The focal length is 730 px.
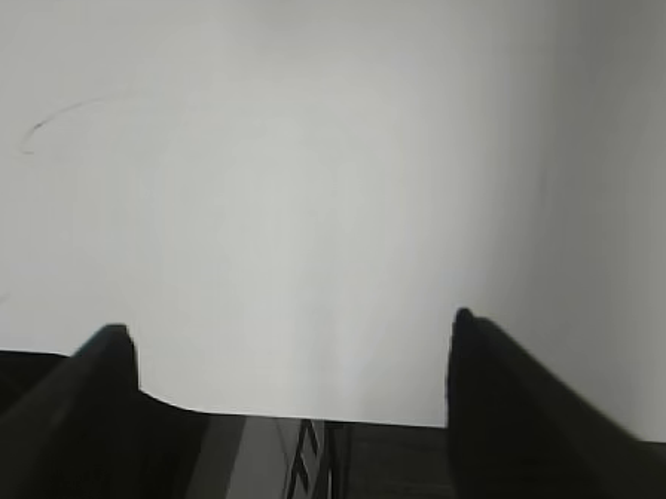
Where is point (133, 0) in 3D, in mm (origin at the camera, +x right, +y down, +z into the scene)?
(-67, -83, 238)

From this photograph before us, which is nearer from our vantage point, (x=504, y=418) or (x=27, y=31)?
(x=504, y=418)

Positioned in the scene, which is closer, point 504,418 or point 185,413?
point 504,418

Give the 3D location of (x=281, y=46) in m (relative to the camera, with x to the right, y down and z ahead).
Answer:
(-0.017, -0.068, 0.242)

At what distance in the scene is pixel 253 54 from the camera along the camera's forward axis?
24.4cm

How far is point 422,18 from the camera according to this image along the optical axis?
23.6 cm

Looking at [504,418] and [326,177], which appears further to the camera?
[326,177]

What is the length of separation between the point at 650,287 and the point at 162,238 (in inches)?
7.13

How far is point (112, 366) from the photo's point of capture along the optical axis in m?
0.10

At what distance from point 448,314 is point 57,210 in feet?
0.51

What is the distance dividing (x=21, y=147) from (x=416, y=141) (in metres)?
0.14

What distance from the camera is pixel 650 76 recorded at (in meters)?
0.24

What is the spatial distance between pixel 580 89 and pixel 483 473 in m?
0.17

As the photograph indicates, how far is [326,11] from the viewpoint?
237 millimetres

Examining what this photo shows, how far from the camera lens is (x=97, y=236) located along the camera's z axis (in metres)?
0.28

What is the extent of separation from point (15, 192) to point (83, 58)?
0.06m

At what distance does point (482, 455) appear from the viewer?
0.346ft

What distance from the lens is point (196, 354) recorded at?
0.973 feet

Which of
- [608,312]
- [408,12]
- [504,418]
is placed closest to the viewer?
[504,418]

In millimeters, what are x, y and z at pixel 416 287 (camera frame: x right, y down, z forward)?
(32, 14, 279)

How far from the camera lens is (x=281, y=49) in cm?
24.3

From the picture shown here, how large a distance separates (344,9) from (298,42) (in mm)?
19

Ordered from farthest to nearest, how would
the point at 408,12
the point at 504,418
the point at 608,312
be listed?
the point at 608,312
the point at 408,12
the point at 504,418
